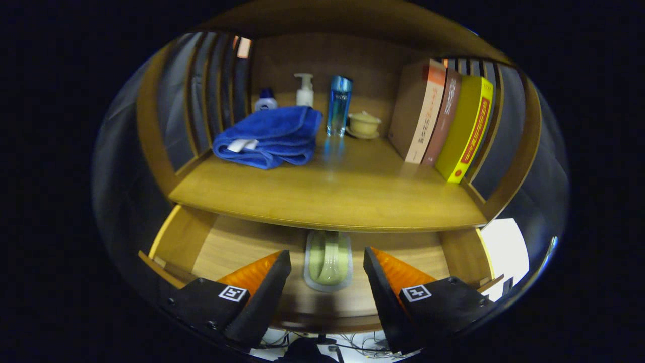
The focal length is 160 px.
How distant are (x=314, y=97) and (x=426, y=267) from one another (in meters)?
0.541

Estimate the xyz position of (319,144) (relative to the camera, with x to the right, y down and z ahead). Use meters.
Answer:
(-0.017, -0.110, 0.354)

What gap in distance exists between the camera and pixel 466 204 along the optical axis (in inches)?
8.72

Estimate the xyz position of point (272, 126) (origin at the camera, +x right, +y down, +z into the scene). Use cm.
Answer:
(-9.4, -12.1, 25.4)

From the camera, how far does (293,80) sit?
13.89 inches

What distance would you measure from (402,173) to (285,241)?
26.1 centimetres

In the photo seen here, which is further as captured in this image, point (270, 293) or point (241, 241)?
point (241, 241)

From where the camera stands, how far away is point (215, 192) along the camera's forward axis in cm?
20.0

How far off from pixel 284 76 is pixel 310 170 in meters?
0.340

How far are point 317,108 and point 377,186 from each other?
31.8cm

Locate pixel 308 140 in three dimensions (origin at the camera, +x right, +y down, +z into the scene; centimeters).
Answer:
(-3.1, -8.9, 25.8)

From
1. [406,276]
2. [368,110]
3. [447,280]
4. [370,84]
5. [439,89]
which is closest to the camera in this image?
[447,280]

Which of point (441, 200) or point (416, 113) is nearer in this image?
point (441, 200)

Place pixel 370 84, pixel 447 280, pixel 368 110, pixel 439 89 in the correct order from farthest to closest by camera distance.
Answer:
1. pixel 368 110
2. pixel 370 84
3. pixel 439 89
4. pixel 447 280

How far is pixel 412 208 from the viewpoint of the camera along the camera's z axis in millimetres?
208

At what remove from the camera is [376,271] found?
0.099 m

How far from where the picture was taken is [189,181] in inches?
8.29

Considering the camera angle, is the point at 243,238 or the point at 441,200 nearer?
the point at 441,200

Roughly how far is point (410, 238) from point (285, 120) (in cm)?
36.5

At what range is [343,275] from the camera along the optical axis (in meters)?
0.219

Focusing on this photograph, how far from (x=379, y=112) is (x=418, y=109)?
17.1cm

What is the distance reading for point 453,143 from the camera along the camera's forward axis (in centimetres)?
25.6

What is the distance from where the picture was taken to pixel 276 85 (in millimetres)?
361
